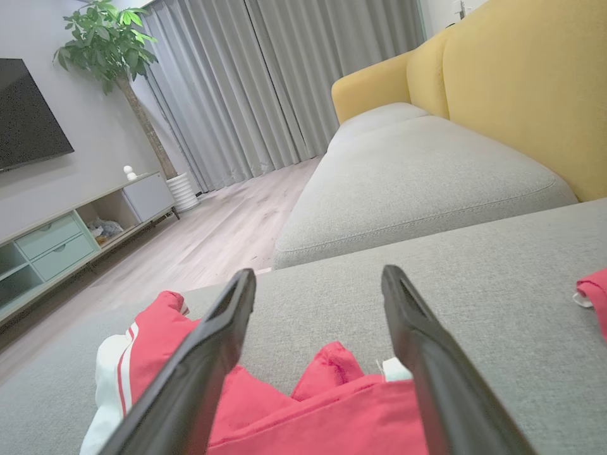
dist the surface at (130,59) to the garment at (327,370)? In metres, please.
~3.593 metres
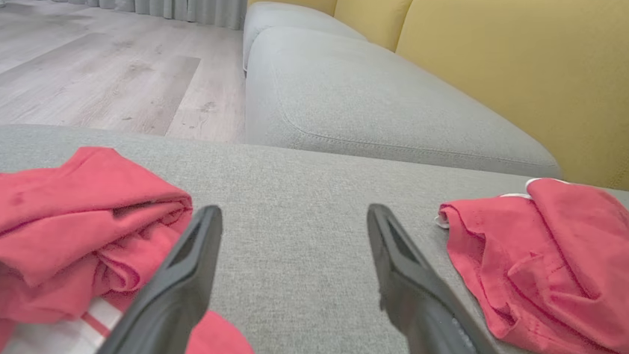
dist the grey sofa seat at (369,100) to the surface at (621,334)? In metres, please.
~0.549 metres
